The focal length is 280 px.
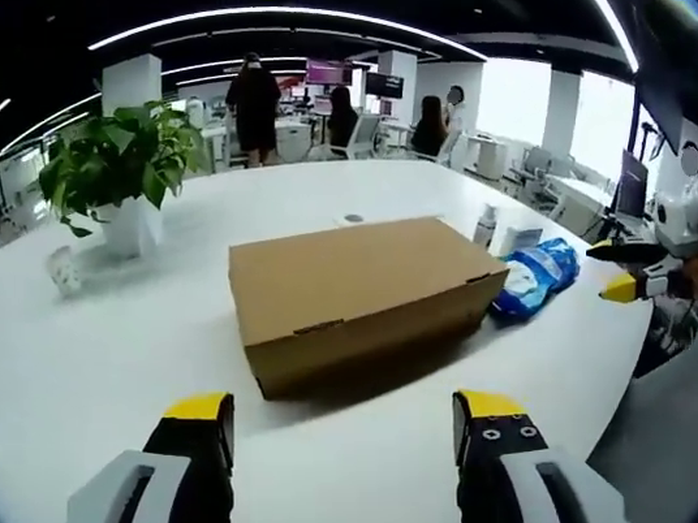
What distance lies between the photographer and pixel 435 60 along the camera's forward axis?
209.55 inches

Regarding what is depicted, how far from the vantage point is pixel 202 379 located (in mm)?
247

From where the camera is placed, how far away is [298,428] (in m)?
0.216

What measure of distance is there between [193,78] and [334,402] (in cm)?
729.5

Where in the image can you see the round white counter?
(76, 381)

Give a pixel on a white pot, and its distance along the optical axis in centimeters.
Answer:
[132,230], 41.0 centimeters

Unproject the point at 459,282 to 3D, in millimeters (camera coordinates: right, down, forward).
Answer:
(111, 21, 262)

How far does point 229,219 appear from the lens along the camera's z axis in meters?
0.589

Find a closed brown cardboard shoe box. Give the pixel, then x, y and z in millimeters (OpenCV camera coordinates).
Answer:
[356,297], at (6, 31, 238)

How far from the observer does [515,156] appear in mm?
4230

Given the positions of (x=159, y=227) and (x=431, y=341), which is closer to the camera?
(x=431, y=341)

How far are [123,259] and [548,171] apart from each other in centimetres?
475.4

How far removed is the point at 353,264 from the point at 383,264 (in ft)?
0.102

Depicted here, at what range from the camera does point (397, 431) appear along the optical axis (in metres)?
0.218

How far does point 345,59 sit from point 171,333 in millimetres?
7558

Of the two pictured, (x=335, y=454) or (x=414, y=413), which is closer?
(x=335, y=454)

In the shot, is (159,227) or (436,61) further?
(436,61)

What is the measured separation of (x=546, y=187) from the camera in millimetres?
3235

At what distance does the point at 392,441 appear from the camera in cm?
20.8

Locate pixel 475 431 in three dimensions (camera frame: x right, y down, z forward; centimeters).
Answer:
(4.3, 5.6, 7.2)
